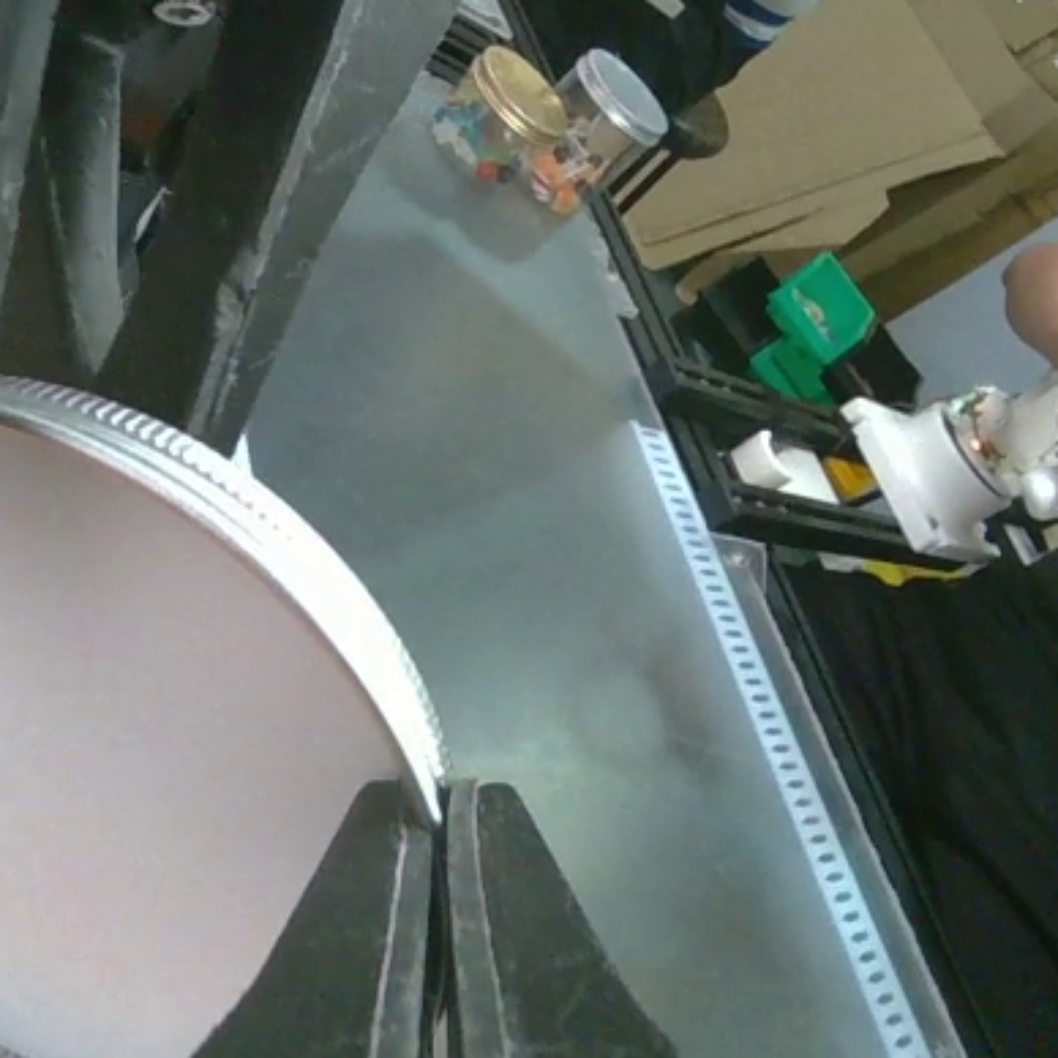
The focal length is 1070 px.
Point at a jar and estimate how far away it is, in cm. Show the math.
Location: (503, 115)
Opposite edges: (461, 79), (536, 154)
Apparent size = √((536 − 461)² + (154 − 79)²) = 106 px
Real size ≈ 7.8 cm
Depth = focal length × real size / apparent size = 1070 × 7.8 / 106 = 78.7 cm
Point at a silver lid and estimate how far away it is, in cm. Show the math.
Location: (612, 83)
Opposite edges: (583, 57), (662, 136)
Apparent size = √((662 − 583)² + (136 − 57)²) = 112 px
Real size ≈ 8.6 cm
Depth = focal length × real size / apparent size = 1070 × 8.6 / 112 = 82.2 cm
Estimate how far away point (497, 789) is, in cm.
8.7
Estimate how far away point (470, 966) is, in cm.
6.4
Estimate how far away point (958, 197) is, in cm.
301.9
